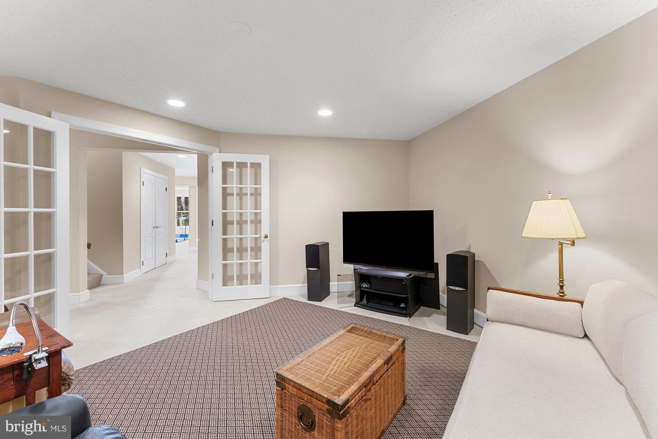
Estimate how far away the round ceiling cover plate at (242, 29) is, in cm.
164.1
